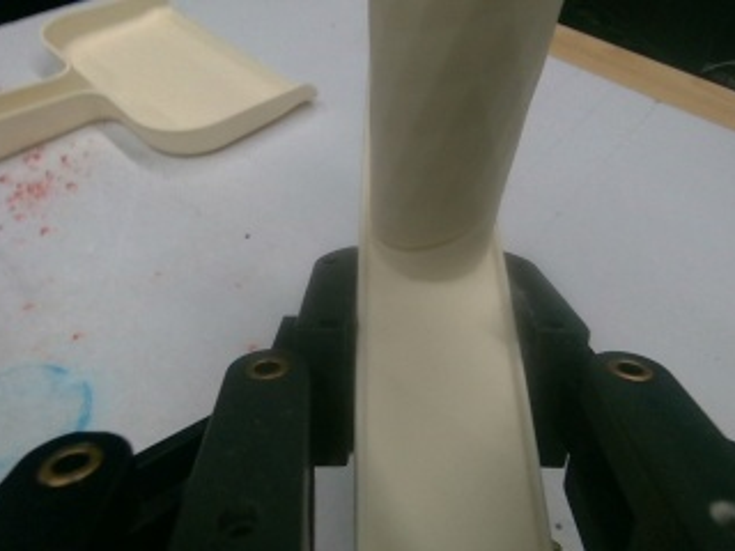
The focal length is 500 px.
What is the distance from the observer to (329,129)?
0.988 ft

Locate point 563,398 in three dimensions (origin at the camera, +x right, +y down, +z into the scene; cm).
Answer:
(3.1, 1.9, 7.8)

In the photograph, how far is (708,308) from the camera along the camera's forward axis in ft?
0.74

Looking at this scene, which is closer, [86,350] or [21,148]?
[86,350]

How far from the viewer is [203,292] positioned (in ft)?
0.73

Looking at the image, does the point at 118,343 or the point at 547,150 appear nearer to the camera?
the point at 118,343

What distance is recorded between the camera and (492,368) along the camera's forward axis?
0.266ft

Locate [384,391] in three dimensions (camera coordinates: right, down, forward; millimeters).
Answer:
(3, 19, 80)

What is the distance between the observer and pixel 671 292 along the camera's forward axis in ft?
0.76

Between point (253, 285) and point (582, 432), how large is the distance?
175 mm

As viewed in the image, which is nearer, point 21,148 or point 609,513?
point 609,513

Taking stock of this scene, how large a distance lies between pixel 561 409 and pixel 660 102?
33.8 centimetres

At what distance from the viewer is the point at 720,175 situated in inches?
11.32

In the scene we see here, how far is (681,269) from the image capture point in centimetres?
24.1

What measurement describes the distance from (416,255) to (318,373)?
30 millimetres

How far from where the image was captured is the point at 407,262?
0.10 meters

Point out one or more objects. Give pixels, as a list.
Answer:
- cream handle (446,173)

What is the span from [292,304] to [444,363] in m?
0.14
